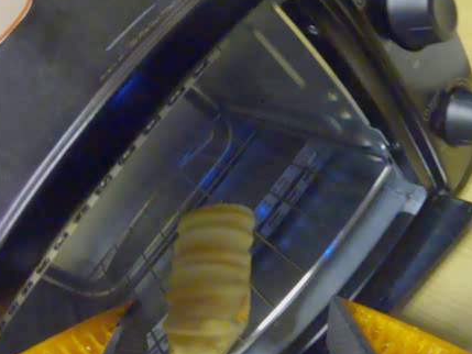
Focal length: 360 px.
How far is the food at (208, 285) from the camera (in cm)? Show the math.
True size ≈ 3.8 cm
Endpoints: (168, 282), (251, 289)
Apparent size = √((251 − 168)² + (289 − 282)²) = 83 px
Depth = focal length × true size / apparent size = 360 × 3.8 / 83 = 16.5 cm
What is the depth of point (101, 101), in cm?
9.6
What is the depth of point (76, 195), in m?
0.100
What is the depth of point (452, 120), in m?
0.157
